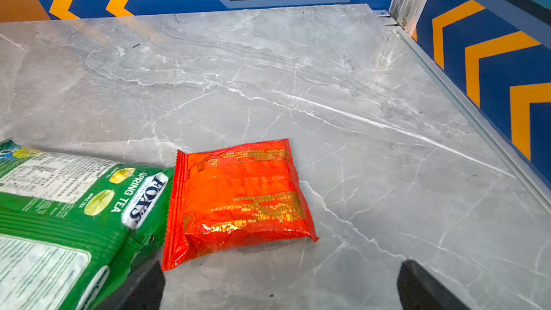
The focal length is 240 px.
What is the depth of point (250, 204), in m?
0.162
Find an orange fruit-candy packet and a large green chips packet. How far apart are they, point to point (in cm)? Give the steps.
Orange fruit-candy packet: at (239, 203), depth ≈ 16.2 cm
Large green chips packet: at (53, 221), depth ≈ 14.2 cm
Difference across the image ≈ 10.6 cm
Depth difference = 16.2 - 14.2 = 2.0 cm
Straight-line distance = √(difference across the image² + depth difference²) = √(10.6² + 2.0²) = 10.8 cm
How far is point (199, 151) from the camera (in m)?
0.217
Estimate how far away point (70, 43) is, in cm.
32.6
